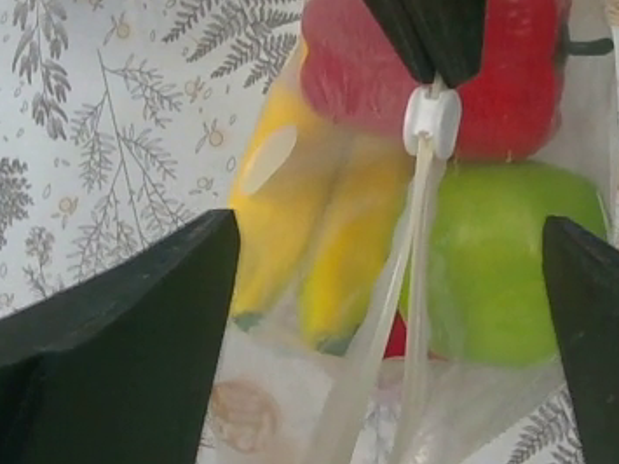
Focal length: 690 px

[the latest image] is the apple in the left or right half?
right
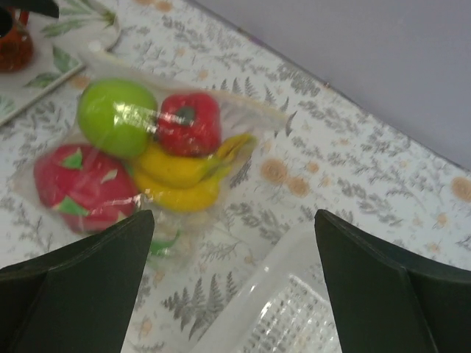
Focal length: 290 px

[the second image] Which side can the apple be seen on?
left
